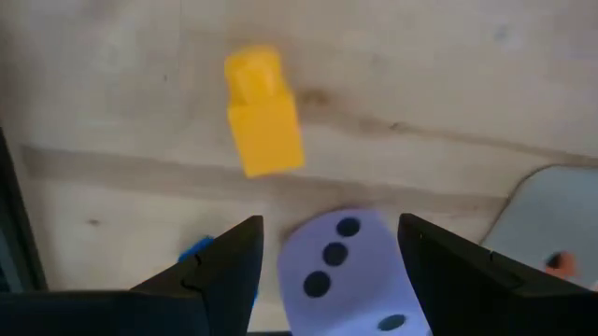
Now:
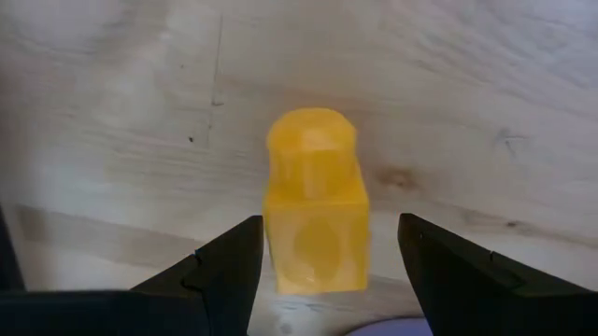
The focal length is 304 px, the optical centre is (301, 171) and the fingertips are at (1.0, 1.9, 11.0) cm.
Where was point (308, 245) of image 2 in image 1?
[260, 136]
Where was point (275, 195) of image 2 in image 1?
[235, 104]
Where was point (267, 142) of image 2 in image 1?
[224, 71]
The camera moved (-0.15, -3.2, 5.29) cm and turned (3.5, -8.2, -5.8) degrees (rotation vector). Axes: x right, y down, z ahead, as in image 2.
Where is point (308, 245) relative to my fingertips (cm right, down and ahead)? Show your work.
In image 1: (260, 136)
Lens distortion: small
With the camera's turn undone = (260, 136) rotated by (-3.5, 8.2, 5.8) degrees = (307, 153)
Shift in y = 153 - 245 = -92 px
Pixels from centre = 153 - 171 = -18 px
Depth = (focal length · move down - pixels from centre · move ahead) / shift = (304 · (-3.2) - (-18) · 5.29) / (-92) = (-972.8 - (-95.22)) / (-92) = -877.58 / (-92) = 9.5 cm
Right of the camera = (x - centre x) · depth / focal length = (308 - 301) · 9.5 / 304 = 0.2 cm
Down from the camera = (y - centre y) · depth / focal length = (245 - 171) · 9.5 / 304 = 2.3 cm
From the fingertips = (right, down, depth) - fingertips = (0.2, 2.3, 9.5) - (1.0, 1.9, 11.0) = (-0.8, 0.4, -1.5) cm
Would closing now pinch that exact spot? yes
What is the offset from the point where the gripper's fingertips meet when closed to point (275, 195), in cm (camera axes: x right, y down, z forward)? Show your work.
In image 1: (235, 104)
Lens distortion: small
With the camera's turn undone = (235, 104) rotated by (-3.5, 8.2, 5.8) degrees = (286, 120)
Shift in y = 120 - 195 = -75 px
Pixels from centre = 120 - 171 = -51 px
Depth = (focal length · move down - pixels from centre · move ahead) / shift = (304 · (-3.2) - (-51) · 5.29) / (-75) = (-972.8 - (-269.79)) / (-75) = -703.01 / (-75) = 9.4 cm
Right of the camera = (x - centre x) · depth / focal length = (275 - 301) · 9.4 / 304 = -0.8 cm
Down from the camera = (y - centre y) · depth / focal length = (195 - 171) · 9.4 / 304 = 0.7 cm
From the fingertips = (right, down, depth) - fingertips = (-0.8, 0.7, 9.4) - (1.0, 1.9, 11.0) = (-1.8, -1.2, -1.6) cm
Would closing now pinch that exact spot? maybe
